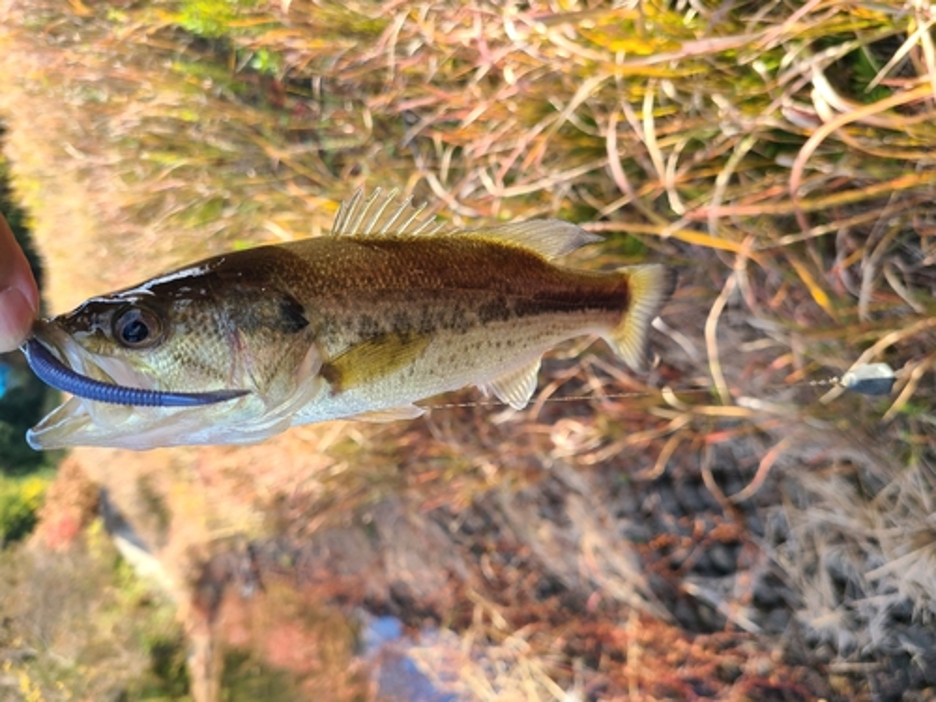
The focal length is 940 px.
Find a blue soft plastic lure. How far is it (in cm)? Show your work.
Position in the image: (109, 390)
Opposite edges: (0, 386), (246, 394)
Apparent span = √((246 - 0)² + (394 - 386)²) = 246 px
Real span ≈ 9.0 cm
Depth = focal length × real span / apparent span = 940 × 9.0 / 246 = 34.4 cm
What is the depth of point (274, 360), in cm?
36.8
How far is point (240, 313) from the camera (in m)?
0.370
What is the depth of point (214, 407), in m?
0.361
